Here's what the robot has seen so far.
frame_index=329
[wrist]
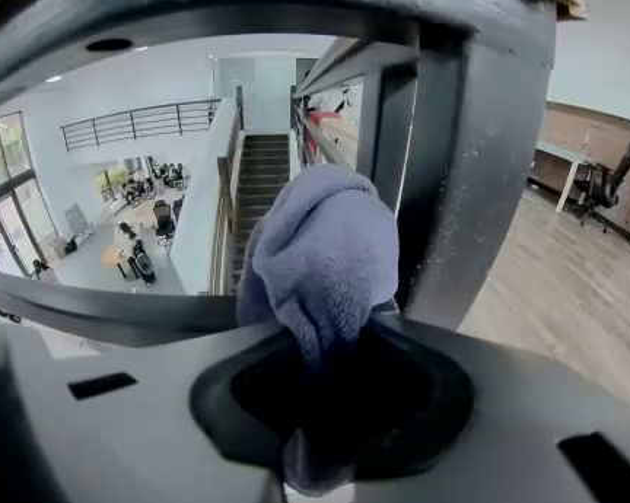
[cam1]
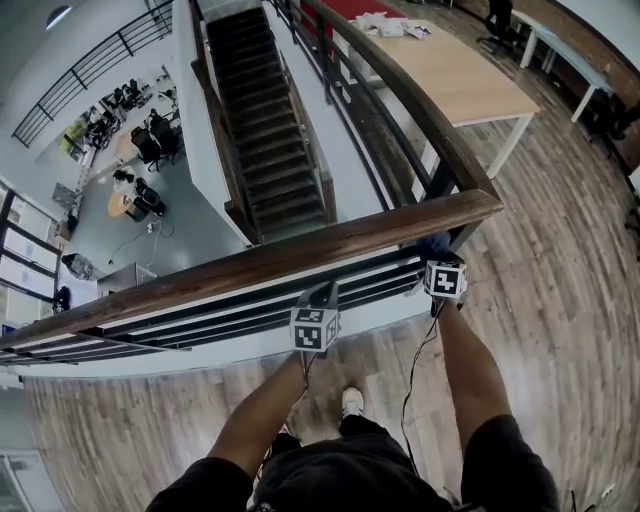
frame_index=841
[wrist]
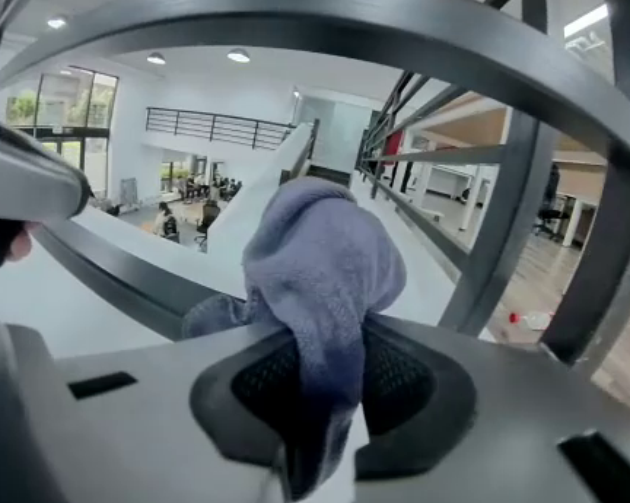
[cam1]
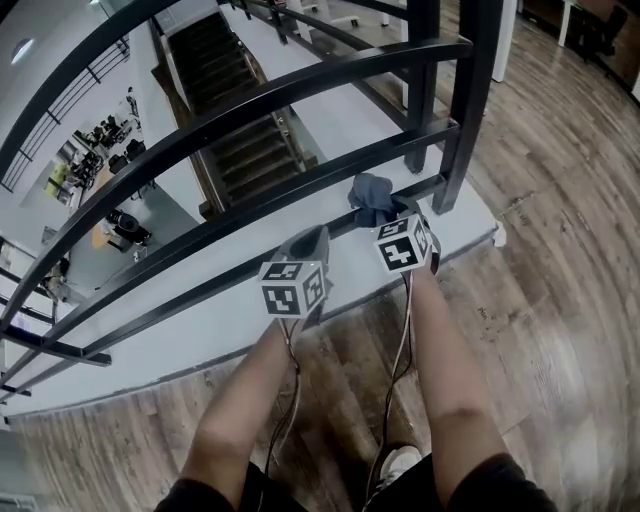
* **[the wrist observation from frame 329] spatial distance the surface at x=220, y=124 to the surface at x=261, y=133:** 1.70 m
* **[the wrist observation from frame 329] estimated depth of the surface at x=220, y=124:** 3.87 m
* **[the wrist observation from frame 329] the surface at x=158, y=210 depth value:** 5.70 m
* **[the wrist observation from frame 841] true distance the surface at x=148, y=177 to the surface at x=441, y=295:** 10.33 m
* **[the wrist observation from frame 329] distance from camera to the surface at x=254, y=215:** 4.70 m
